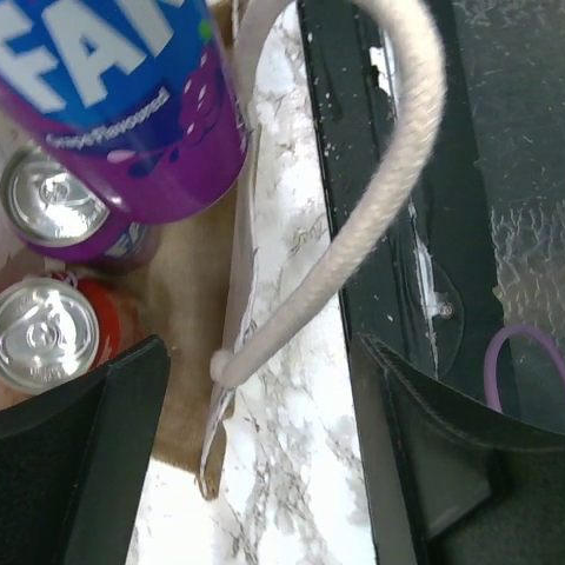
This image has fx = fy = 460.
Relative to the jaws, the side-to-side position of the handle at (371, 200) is 0.03 m right.
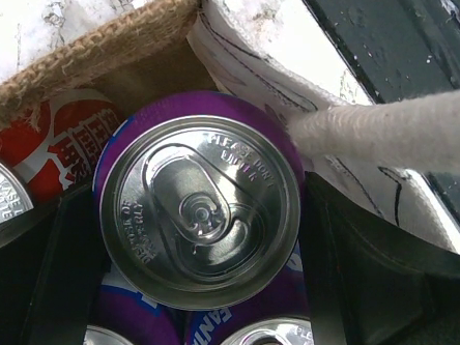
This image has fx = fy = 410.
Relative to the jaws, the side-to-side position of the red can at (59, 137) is 0.04 m left.
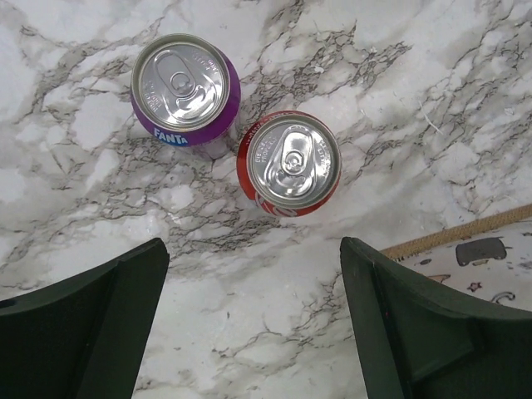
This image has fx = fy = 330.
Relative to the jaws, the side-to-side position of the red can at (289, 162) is 0.02 m right.
